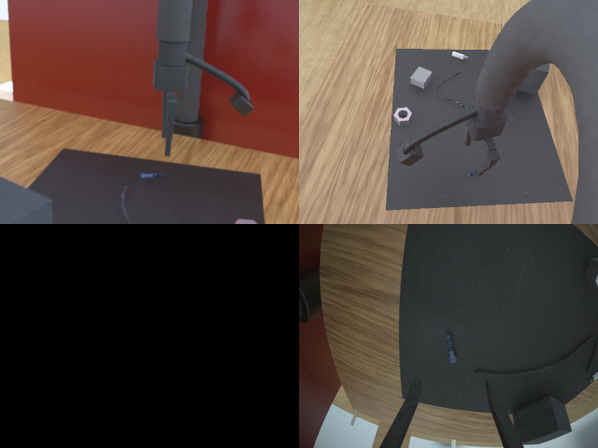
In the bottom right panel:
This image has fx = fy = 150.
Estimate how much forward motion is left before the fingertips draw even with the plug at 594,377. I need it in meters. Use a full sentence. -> The approach depth from the fingertips to the plug at 594,377 is about 0.042 m.
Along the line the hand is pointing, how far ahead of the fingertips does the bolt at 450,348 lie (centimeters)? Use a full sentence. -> Along the tool axis, the bolt at 450,348 sits beyond the tool tip by 6.3 cm.
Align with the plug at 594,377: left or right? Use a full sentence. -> Relative to the end effector, the plug at 594,377 falls on the right.
